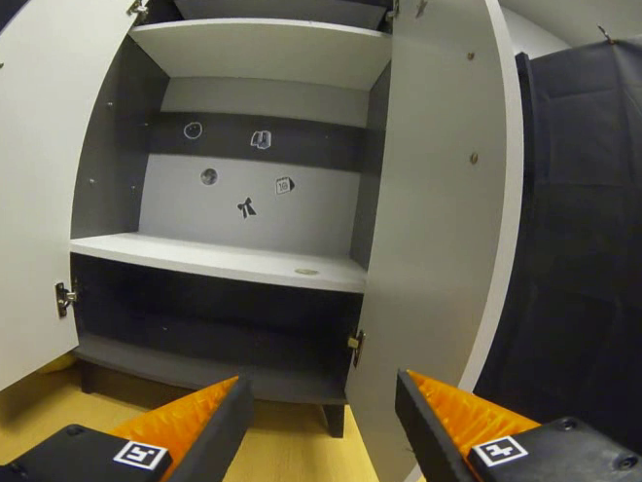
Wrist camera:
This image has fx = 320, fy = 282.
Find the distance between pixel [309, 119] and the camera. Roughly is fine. 25 inches.
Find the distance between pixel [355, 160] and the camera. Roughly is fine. 26 inches.
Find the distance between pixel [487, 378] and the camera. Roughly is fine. 37 inches.
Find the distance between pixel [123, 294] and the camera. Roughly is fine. 23 inches.
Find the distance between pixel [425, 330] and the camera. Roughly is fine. 9 inches.
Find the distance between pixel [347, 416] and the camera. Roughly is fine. 21 inches.
